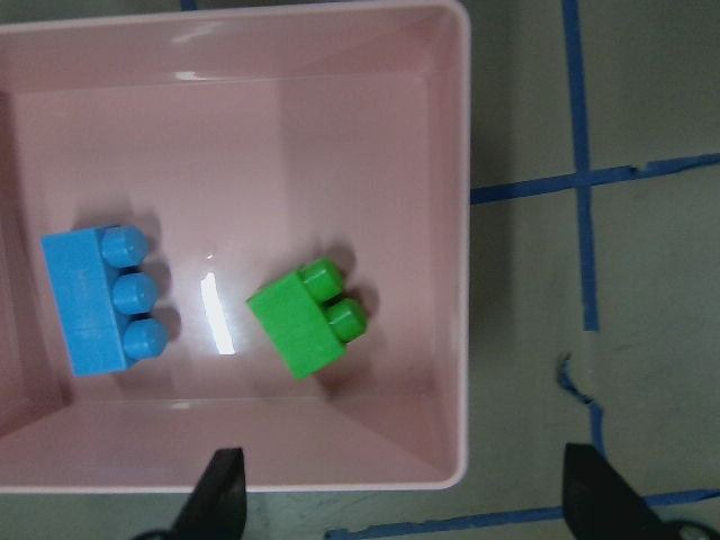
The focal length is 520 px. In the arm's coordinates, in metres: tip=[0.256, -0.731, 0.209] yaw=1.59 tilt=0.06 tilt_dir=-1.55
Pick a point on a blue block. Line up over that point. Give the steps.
Blue block: at (106, 298)
Going straight down, the gripper lands at: (397, 327)
Offset right in the image ≈ -0.184 m
Offset up in the image ≈ 0.027 m
Image right, in the arm's axes = (cos(yaw), sin(yaw)) = (cos(1.59), sin(1.59)) = (-0.019, 1.000)
Image up, in the arm's axes = (-sin(yaw), cos(yaw)) = (-1.000, -0.019)
Move = offset right · image right + offset up · image up = -0.184 · (-0.019, 1.000) + 0.027 · (-1.000, -0.019) = (-0.024, -0.185) m
Target = tip + move = (0.256, -0.731) + (-0.024, -0.185) = (0.232, -0.916) m
Distance to move = √((-0.024)² + (-0.185)²) = 0.187 m
Already lined up (within 0.02 m)? 0.187 ≥ 0.02, so no
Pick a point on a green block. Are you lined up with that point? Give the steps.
Green block: at (308, 332)
Going straight down, the gripper lands at: (397, 327)
Offset right in the image ≈ -0.056 m
Offset up in the image ≈ 0.003 m
Image right, in the arm's axes = (cos(yaw), sin(yaw)) = (cos(1.59), sin(1.59)) = (-0.019, 1.000)
Image up, in the arm's axes = (-sin(yaw), cos(yaw)) = (-1.000, -0.019)
Move = offset right · image right + offset up · image up = -0.056 · (-0.019, 1.000) + 0.003 · (-1.000, -0.019) = (-0.002, -0.056) m
Target = tip + move = (0.256, -0.731) + (-0.002, -0.056) = (0.254, -0.787) m
Distance to move = √((-0.002)² + (-0.056)²) = 0.056 m
Lined up (within 0.02 m)? 0.056 ≥ 0.02, so no
